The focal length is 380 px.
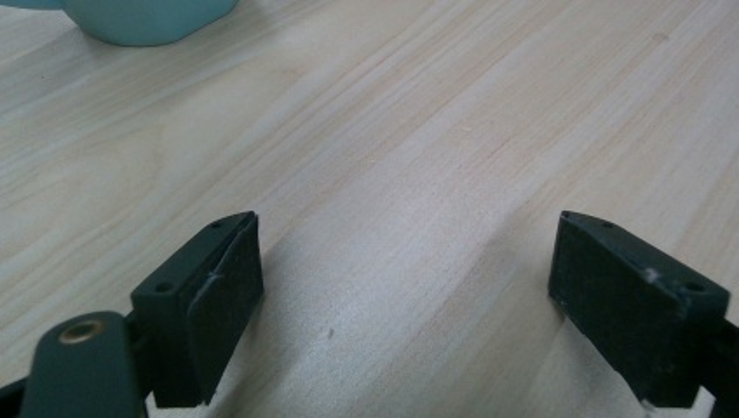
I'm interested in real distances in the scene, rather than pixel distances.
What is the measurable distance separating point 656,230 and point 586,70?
6.8 centimetres

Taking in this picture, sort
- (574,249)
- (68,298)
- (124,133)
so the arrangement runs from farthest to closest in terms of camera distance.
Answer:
(124,133), (68,298), (574,249)

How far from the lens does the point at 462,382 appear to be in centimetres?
9.6

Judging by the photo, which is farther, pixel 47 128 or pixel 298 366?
pixel 47 128

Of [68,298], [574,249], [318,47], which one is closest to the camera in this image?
[574,249]

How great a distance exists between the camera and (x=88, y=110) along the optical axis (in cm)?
13.6

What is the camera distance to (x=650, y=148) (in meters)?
0.129

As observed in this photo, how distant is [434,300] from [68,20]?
187mm

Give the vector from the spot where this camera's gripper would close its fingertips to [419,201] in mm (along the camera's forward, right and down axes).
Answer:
(7, 6, -10)

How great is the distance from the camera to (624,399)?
9.3cm

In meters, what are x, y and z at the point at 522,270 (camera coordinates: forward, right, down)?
(0.110, 0.044, 0.018)

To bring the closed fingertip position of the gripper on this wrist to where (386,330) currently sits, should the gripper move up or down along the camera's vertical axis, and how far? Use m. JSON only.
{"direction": "down", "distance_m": 0.025}

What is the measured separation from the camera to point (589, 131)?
13.3 centimetres

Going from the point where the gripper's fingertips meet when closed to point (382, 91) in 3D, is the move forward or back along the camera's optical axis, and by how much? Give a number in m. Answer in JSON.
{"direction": "forward", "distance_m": 0.028}

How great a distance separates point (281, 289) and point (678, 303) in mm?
89

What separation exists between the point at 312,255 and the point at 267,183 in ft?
0.096

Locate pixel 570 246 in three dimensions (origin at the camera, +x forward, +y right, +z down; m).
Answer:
(0.085, 0.045, 0.008)

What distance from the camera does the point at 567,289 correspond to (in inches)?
3.39

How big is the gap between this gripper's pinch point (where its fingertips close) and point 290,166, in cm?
4.4

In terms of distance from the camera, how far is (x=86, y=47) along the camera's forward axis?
0.495ft

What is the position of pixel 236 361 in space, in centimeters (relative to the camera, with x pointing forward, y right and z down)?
(9.9, -3.5, 4.0)

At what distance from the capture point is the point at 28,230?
0.374ft

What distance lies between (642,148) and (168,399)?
153 millimetres

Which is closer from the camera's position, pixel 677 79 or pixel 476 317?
pixel 476 317

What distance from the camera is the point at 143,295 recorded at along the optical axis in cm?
5.9
